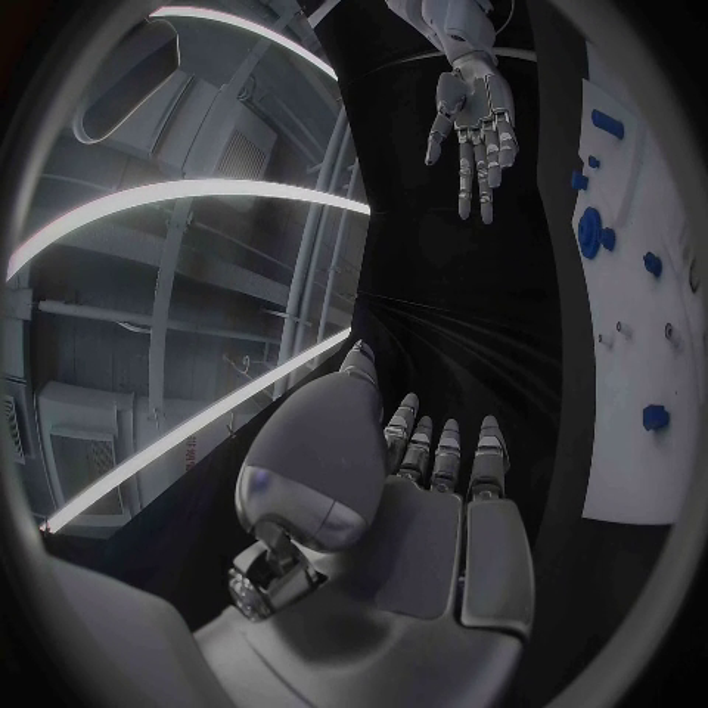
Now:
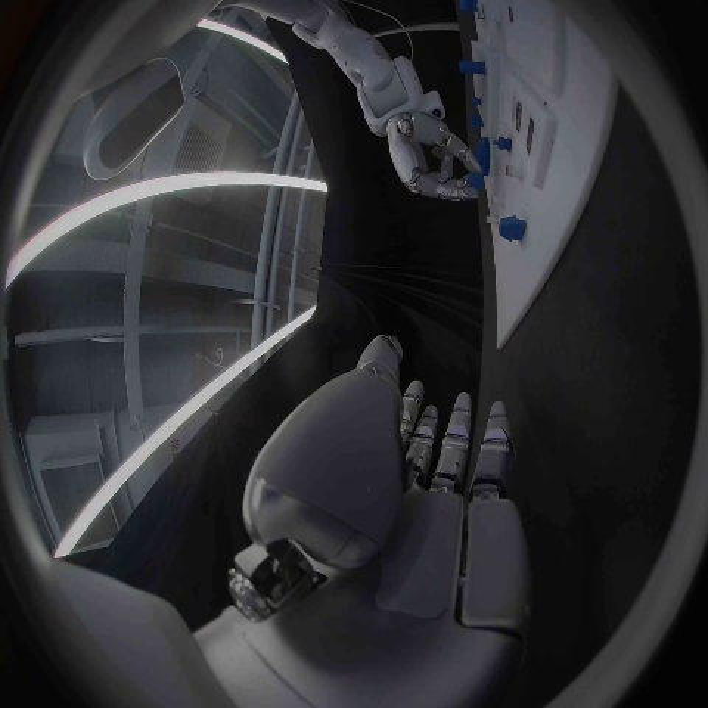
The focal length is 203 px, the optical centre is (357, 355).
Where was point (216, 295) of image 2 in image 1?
[248, 303]
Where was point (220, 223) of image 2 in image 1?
[259, 232]
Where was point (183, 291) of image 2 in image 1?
[216, 293]
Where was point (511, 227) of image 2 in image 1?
moved
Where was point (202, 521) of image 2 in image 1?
[208, 550]
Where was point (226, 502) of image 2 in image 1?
[235, 535]
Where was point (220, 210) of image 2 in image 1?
[260, 218]
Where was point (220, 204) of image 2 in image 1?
[260, 212]
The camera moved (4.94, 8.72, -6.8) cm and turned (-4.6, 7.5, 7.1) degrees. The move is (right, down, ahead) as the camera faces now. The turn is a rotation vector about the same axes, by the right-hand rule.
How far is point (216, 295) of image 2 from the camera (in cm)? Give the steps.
Match in image 1: (248, 303)
Lens distortion: too large to triangulate
Depth by eye: about 200.2 cm
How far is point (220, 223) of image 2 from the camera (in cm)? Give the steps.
Match in image 1: (259, 232)
Lens distortion: too large to triangulate
Depth by eye: about 186.5 cm
